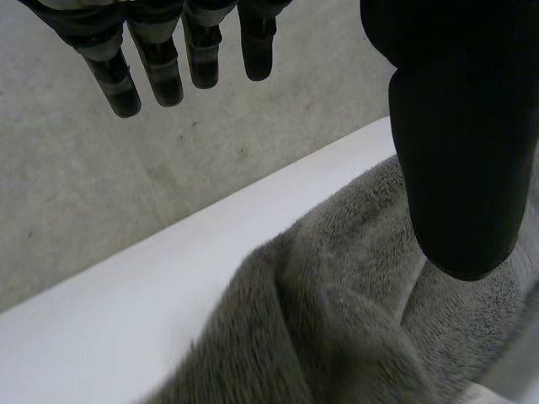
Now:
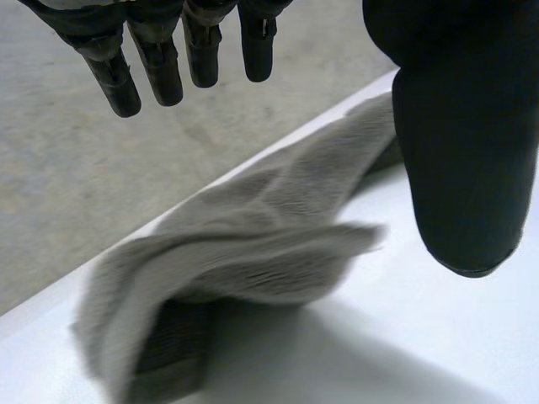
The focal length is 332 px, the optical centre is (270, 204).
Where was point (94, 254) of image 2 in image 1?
[31, 295]
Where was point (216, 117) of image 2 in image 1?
[183, 157]
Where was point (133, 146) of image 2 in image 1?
[86, 185]
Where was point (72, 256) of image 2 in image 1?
[6, 296]
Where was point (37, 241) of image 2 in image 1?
out of view
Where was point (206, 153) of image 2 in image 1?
[168, 195]
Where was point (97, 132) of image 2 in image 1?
[47, 169]
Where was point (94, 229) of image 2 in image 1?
[34, 269]
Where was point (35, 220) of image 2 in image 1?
out of view
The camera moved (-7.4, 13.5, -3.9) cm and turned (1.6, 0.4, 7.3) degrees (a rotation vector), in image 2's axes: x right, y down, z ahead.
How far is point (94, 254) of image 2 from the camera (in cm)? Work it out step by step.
Same point in image 1: (31, 295)
Lens distortion: small
With the camera's turn undone = (31, 295) rotated by (-1.6, -0.4, -7.3) degrees = (40, 336)
Shift in y = 336 - 254 = 82 px
Pixels from centre = 336 - 204 = 132 px
Depth = (focal length * move down - pixels from centre * move ahead) / shift = (332 * 13.5 - 132 * (-3.9)) / 82 = (4482 - (-514.8)) / 82 = 4996.8 / 82 = 60.9 cm
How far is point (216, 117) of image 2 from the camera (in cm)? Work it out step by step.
Same point in image 1: (183, 157)
Lens distortion: small
With the camera's turn undone = (183, 157) rotated by (-1.6, -0.4, -7.3) degrees = (176, 178)
Shift in y = 178 - 117 = 61 px
Pixels from centre = 178 - 204 = -26 px
Depth = (focal length * move down - pixels from centre * move ahead) / shift = (332 * 13.5 - (-26) * (-3.9)) / 61 = (4482 - 101.4) / 61 = 4380.6 / 61 = 71.8 cm
